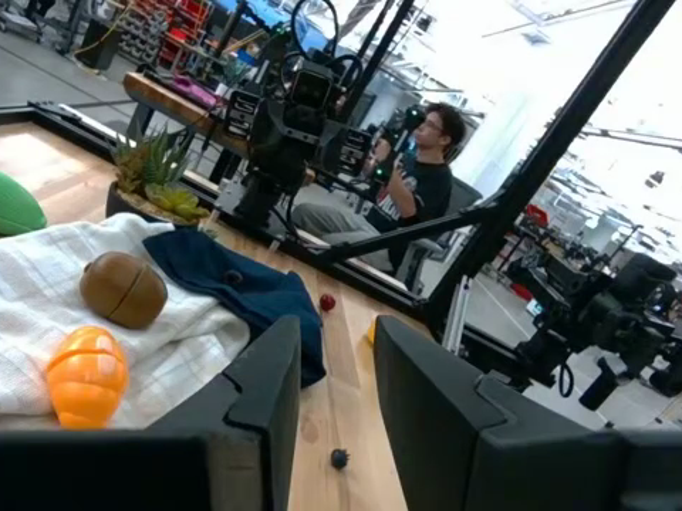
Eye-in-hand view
Swinging the camera left or right would put the brown ball closer to the centre of view. Which is it?
1. right
2. left
=> 2
If the camera panned left, would the brown ball's distance from the centre of the view grow?
1. no
2. yes
=> 1
